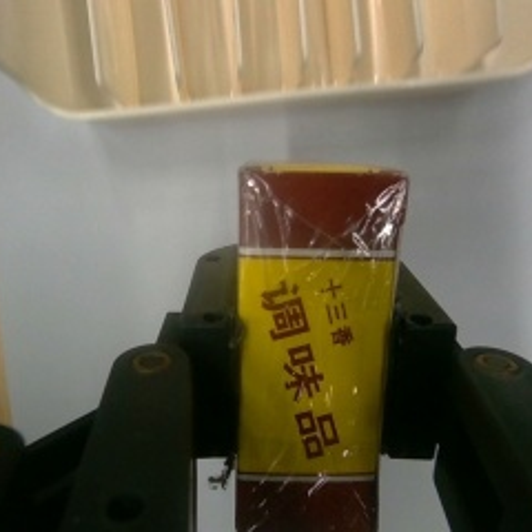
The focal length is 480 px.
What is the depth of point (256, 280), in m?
0.079
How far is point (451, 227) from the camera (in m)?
0.259
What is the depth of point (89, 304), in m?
0.260
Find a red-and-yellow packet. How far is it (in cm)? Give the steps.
Location: (322, 222)
Edge pixels: (241, 347), (385, 349)
Span in pixels = √((385 - 241)² + (349 - 347)²) = 144 px
True span ≈ 2.4 cm
Depth = focal length · true span / span in pixels = 480 · 2.4 / 144 = 8.0 cm
